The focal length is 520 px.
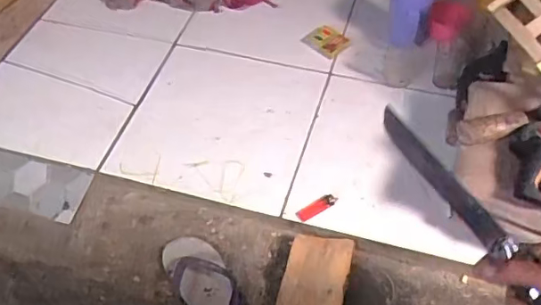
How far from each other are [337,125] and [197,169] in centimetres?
31.1

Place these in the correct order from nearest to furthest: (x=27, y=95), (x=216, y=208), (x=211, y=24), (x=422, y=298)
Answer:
(x=422, y=298) < (x=216, y=208) < (x=27, y=95) < (x=211, y=24)

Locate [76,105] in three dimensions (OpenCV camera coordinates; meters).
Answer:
(-0.429, -0.103, 1.156)

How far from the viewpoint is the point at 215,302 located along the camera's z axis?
0.92m

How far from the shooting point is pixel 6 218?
1040 mm

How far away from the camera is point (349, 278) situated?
923mm

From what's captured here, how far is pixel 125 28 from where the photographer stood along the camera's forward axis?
121.9 cm

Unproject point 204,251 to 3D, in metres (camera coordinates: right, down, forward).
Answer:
(-0.125, 0.187, 0.984)

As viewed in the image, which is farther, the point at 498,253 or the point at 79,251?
the point at 79,251

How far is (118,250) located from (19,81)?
473mm

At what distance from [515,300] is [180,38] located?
0.96 m

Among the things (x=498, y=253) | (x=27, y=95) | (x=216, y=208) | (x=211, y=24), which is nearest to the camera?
(x=498, y=253)

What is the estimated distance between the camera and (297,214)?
982 mm

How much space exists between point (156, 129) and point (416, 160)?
0.67 metres

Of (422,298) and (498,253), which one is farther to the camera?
(422,298)

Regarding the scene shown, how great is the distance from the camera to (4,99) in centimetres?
114.6

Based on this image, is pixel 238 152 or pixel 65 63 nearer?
pixel 238 152

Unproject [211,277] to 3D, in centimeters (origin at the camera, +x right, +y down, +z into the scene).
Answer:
(-10.6, 22.7, 94.0)

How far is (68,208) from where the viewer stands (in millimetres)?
1025

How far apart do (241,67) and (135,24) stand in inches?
10.74

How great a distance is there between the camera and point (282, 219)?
3.252ft

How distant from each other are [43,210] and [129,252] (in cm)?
19.9

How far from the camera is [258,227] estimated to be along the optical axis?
39.57 inches
